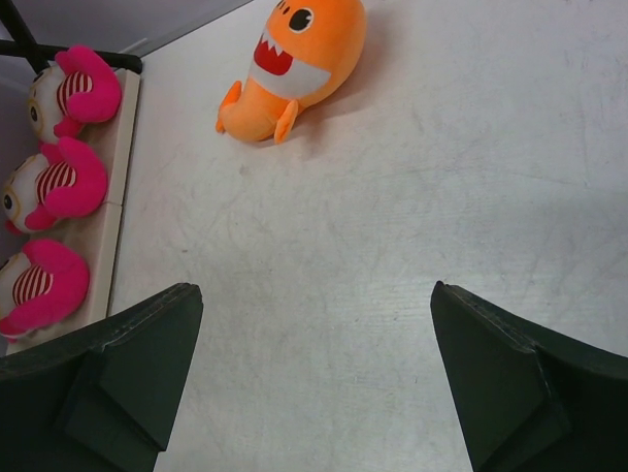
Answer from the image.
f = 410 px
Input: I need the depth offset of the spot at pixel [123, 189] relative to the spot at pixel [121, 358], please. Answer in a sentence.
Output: Compared with the spot at pixel [121, 358], the spot at pixel [123, 189] is farther from the lens by 20.7 in.
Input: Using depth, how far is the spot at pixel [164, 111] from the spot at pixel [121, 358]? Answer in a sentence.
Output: The distance from the spot at pixel [164, 111] to the spot at pixel [121, 358] is 23.7 in.
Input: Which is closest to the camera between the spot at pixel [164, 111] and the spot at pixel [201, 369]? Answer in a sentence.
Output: Checking the spot at pixel [164, 111] against the spot at pixel [201, 369], the one with less depth is the spot at pixel [201, 369].
